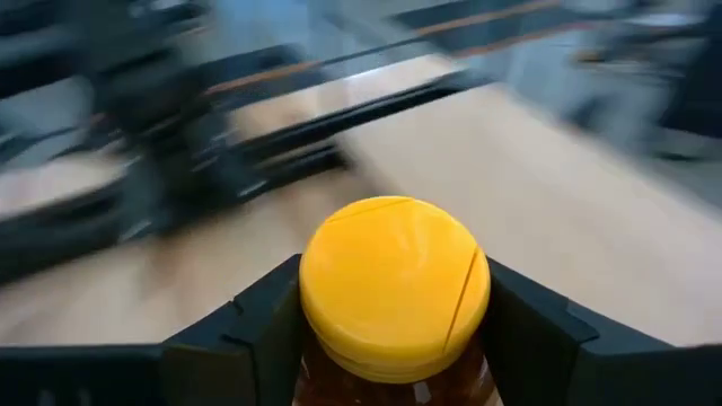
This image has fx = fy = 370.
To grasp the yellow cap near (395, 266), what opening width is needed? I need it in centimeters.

4.2 centimetres

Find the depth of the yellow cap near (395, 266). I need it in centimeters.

8.4 centimetres

